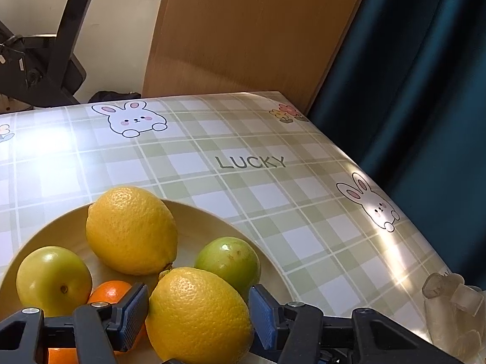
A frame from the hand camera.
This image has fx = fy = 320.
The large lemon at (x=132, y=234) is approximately 5.7 cm in width.
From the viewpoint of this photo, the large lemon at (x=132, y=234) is 18.2 cm away.
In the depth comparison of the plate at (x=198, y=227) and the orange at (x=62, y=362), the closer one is the orange.
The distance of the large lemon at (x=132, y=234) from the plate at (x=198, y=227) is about 6.8 cm.
